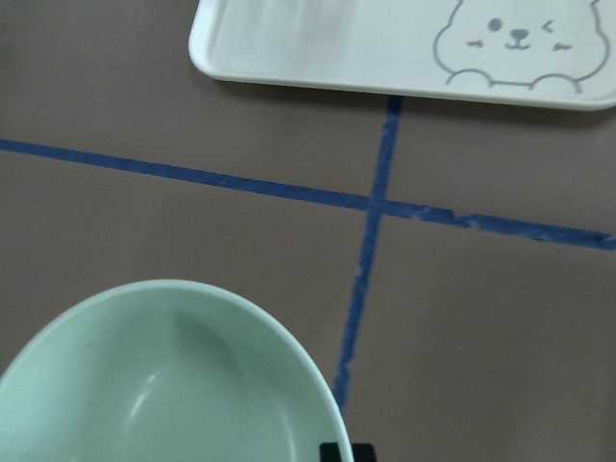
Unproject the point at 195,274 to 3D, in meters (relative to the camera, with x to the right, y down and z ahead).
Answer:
(-0.081, 0.032, 0.319)

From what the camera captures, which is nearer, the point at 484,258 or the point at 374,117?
the point at 484,258

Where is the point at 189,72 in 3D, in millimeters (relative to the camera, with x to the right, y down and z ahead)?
(-96, -125, 355)

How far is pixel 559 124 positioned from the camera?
0.27 m

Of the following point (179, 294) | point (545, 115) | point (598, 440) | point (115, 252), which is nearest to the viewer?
point (179, 294)

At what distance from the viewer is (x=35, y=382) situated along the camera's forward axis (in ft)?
0.55

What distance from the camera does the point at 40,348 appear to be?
166 millimetres

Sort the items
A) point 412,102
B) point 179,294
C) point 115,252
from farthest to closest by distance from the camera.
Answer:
point 115,252, point 412,102, point 179,294

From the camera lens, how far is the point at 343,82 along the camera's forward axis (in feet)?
1.00

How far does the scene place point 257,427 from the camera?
18.6 centimetres

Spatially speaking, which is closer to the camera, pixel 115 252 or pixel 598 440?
pixel 598 440

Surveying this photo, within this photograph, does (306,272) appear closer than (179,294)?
No

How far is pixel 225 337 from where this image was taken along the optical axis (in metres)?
0.18

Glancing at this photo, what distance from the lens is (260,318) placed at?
6.72 inches

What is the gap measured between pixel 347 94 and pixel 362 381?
0.631 feet

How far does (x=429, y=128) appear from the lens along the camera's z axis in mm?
292

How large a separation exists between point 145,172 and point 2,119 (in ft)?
0.56

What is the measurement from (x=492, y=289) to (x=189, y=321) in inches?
6.97

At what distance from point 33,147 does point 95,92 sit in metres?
0.07

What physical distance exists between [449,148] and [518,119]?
1.75 inches

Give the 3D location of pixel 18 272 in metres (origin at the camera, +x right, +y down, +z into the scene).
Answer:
(-0.238, 0.036, 0.364)

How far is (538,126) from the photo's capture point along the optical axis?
27.3 cm

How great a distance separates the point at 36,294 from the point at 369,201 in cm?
27.4
